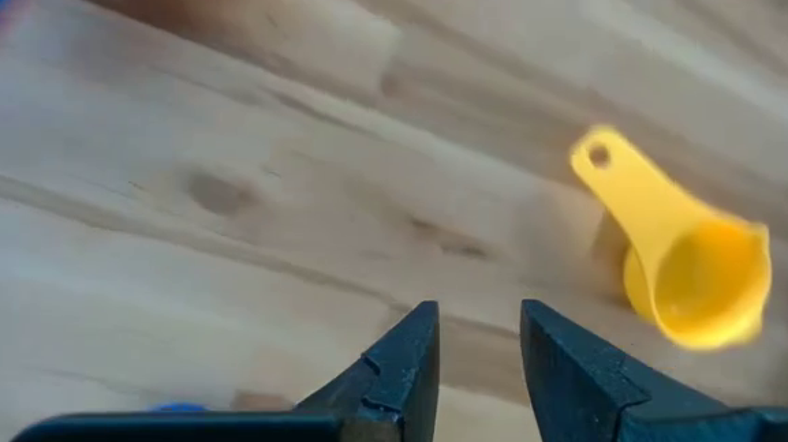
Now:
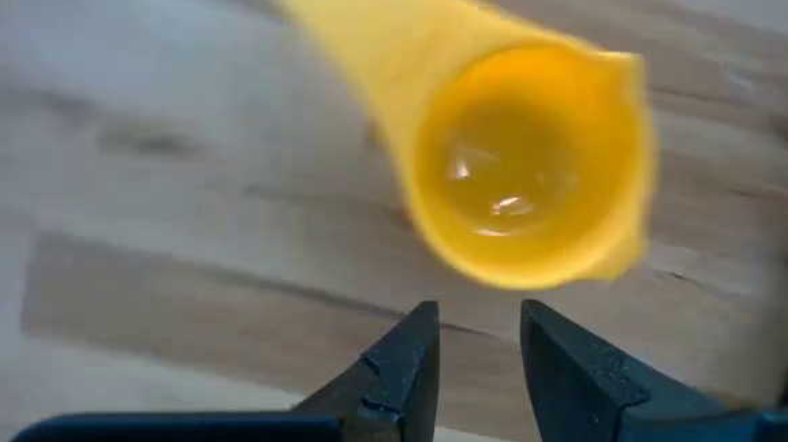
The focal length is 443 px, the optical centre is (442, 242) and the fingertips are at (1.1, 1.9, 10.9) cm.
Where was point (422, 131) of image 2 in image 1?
[660, 263]
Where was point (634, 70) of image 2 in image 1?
[767, 237]
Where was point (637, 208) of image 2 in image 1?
[760, 306]
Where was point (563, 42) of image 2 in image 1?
[731, 222]
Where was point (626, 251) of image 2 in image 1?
[751, 328]
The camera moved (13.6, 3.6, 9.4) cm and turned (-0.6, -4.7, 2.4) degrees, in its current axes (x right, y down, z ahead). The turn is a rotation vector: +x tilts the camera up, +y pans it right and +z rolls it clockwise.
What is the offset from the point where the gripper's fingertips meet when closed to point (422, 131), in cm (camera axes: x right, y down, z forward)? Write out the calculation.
In image 1: (660, 263)
Lens distortion: small
Without the rotation = (660, 263) rotated by (0.6, 4.7, -2.4) degrees = (708, 249)
Parallax in x = 708 - 422 = 286 px
Pixels from centre = 708 - 442 = 266 px
Depth = (focal length · move right - pixels from centre · move ahead) / parallax = (443 · 13.6 - 266 · 9.4) / 286 = (6024.8 - 2500.4) / 286 = 3524.4 / 286 = 12.3 cm
Right of the camera = (x - centre x) · depth / focal length = (422 - 442) · 12.3 / 443 = -0.6 cm
Down from the camera = (y - centre y) · depth / focal length = (131 - 242) · 12.3 / 443 = -3.1 cm
From the fingertips = (right, down, depth) - fingertips = (-0.6, -3.1, 12.3) - (1.1, 1.9, 10.9) = (-1.7, -5.0, 1.4) cm
Between the fingers? no
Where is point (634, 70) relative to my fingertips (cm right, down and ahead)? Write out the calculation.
In image 1: (767, 237)
Lens distortion: small
Without the rotation = (767, 237) rotated by (0.6, 4.7, -2.4) degrees = (826, 217)
Parallax in x = 826 - 634 = 192 px
Pixels from centre = 826 - 442 = 384 px
Depth = (focal length · move right - pixels from centre · move ahead) / parallax = (443 · 13.6 - 384 · 9.4) / 192 = (6024.8 - 3609.6) / 192 = 2415.2 / 192 = 12.6 cm
Right of the camera = (x - centre x) · depth / focal length = (634 - 442) · 12.6 / 443 = 5.5 cm
Down from the camera = (y - centre y) · depth / focal length = (70 - 242) · 12.6 / 443 = -4.9 cm
From the fingertips = (right, down, depth) - fingertips = (5.5, -4.9, 12.6) - (1.1, 1.9, 10.9) = (4.4, -6.8, 1.7) cm
Between the fingers? no
